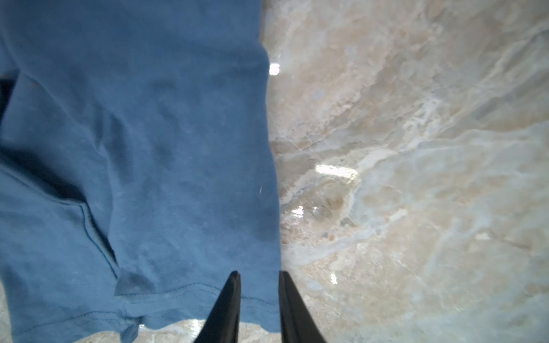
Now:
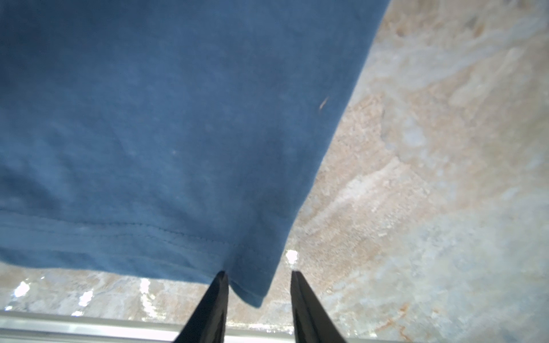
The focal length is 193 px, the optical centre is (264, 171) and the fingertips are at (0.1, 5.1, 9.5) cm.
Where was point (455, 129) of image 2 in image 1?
[341, 280]
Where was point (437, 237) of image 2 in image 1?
[362, 341]
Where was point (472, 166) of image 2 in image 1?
[365, 299]
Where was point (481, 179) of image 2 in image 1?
[378, 306]
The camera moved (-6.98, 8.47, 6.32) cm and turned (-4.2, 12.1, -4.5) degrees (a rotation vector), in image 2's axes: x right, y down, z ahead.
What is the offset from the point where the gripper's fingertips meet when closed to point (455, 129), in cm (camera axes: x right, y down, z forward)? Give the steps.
In image 1: (341, 280)
Lens distortion: small
Without the rotation = (341, 280) rotated by (4.2, -12.1, 4.5) degrees = (288, 261)
Shift in x = 288 − 455 = -167 px
Pixels from centre = 288 − 264 = 24 px
Depth = (focal length × move right − pixels from centre × move ahead) ÷ shift = (193 × (-6.98) − 24 × 6.32) ÷ (-167) = (-1347.14 − 151.68) ÷ (-167) = -1498.82 ÷ (-167) = 9.0 cm
Right of the camera = (x − centre x) × depth ÷ focal length = (455 − 264) × 9.0 ÷ 193 = 8.9 cm
Down from the camera = (y − centre y) × depth ÷ focal length = (129 − 171) × 9.0 ÷ 193 = -2.0 cm
Offset = (right, down, depth) − fingertips = (8.9, -2.0, 9.0) − (0.1, 5.1, 9.5) = (8.8, -7.1, -0.5) cm
Is that point where the fingertips would close? no
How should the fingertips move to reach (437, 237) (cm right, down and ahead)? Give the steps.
In image 1: (362, 341)
Lens distortion: small
Without the rotation = (362, 341) rotated by (4.2, -12.1, 4.5) degrees = (300, 312)
Shift in x = 300 − 437 = -137 px
Pixels from centre = 300 − 264 = 36 px
Depth = (focal length × move right − pixels from centre × move ahead) ÷ shift = (193 × (-6.98) − 36 × 6.32) ÷ (-137) = (-1347.14 − 227.52) ÷ (-137) = -1574.66 ÷ (-137) = 11.5 cm
Right of the camera ≈ 10.4 cm
Down from the camera ≈ 3.7 cm
Offset = (right, down, depth) − fingertips = (10.4, 3.7, 11.5) − (0.1, 5.1, 9.5) = (10.3, -1.4, 2.0) cm
Is that point where the fingertips would close? no
